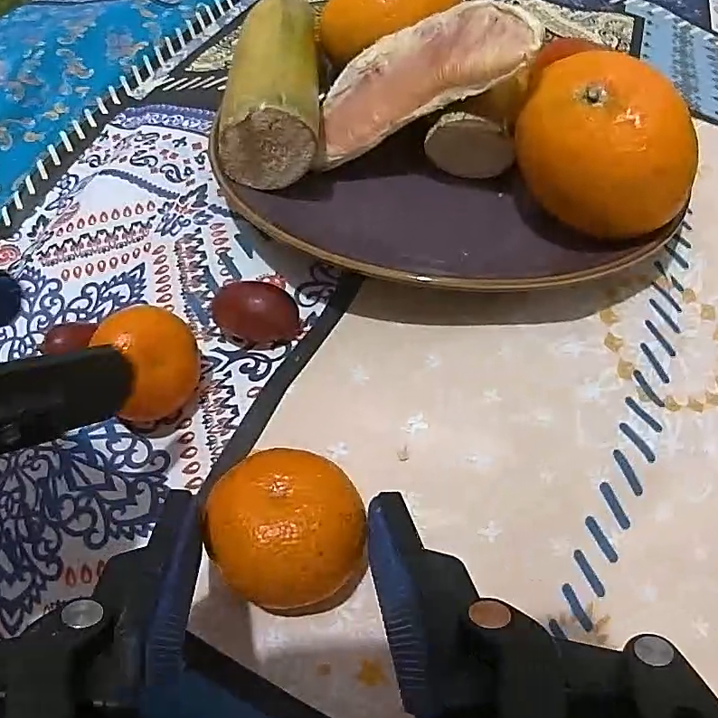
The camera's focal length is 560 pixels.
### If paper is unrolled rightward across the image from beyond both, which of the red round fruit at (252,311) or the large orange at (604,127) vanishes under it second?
the large orange

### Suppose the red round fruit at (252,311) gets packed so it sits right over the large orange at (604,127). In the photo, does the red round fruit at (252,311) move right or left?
right

